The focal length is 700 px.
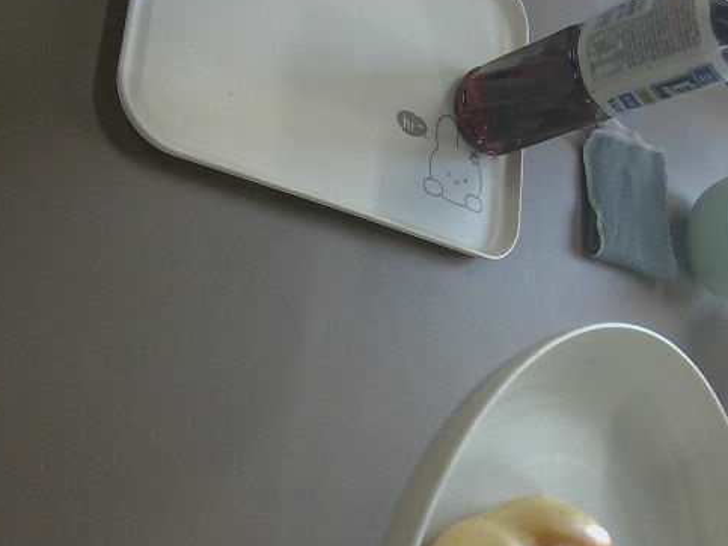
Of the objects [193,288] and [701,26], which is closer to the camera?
[193,288]

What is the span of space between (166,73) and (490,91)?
0.227 meters

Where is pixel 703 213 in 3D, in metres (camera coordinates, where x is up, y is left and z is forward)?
(0.057, -0.326, 0.700)

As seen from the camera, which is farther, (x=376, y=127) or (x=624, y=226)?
(x=624, y=226)

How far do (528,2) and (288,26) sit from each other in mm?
258

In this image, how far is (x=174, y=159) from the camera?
1.179 ft

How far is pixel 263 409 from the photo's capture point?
1.232ft

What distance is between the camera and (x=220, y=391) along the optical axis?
0.360 metres

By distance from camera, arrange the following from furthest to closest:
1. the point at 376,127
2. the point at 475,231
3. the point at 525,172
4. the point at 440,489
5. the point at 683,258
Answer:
1. the point at 683,258
2. the point at 525,172
3. the point at 475,231
4. the point at 376,127
5. the point at 440,489

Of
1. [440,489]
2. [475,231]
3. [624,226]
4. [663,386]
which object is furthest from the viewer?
[624,226]

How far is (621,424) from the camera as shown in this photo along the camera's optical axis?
9.49 inches

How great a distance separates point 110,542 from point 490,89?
36.4 centimetres

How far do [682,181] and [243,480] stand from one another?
56.6cm

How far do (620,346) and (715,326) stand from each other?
59.2cm

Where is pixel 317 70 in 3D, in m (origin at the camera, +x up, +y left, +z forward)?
(0.123, 0.029, 0.429)

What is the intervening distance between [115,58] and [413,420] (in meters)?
0.274

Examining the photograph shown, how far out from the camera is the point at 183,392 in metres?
0.346

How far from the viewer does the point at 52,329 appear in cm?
30.8

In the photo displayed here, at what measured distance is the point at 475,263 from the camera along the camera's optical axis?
50.7cm

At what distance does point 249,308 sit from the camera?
1.240ft

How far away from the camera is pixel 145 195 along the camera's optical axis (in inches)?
13.62

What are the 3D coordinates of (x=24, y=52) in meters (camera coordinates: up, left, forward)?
(0.101, 0.155, 0.316)

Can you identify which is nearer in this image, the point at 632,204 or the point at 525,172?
the point at 525,172
